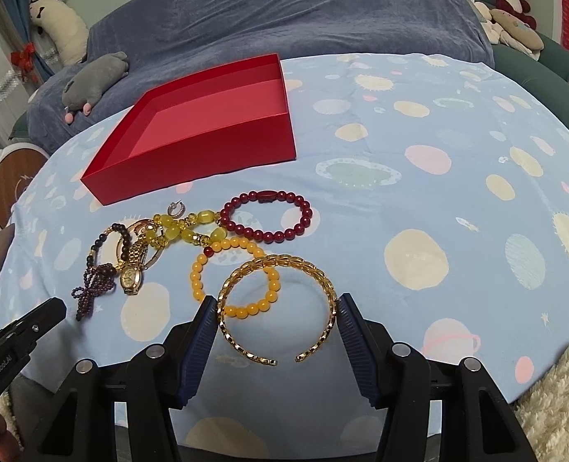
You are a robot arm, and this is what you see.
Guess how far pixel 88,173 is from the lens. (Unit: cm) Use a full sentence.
The z-distance from the camera to pixel 88,173 is 23.1 cm.
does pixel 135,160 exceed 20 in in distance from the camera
no
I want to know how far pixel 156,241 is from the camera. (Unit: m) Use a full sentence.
The z-distance from the camera to pixel 156,241 is 0.197 m.
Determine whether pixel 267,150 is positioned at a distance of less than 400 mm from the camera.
yes
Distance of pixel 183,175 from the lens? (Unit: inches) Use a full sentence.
Relative to the camera, pixel 183,175 sits at a depth of 9.3 in.
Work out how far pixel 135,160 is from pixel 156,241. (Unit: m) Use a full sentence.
Between pixel 135,160 and pixel 156,241, the distance is 0.087 m.
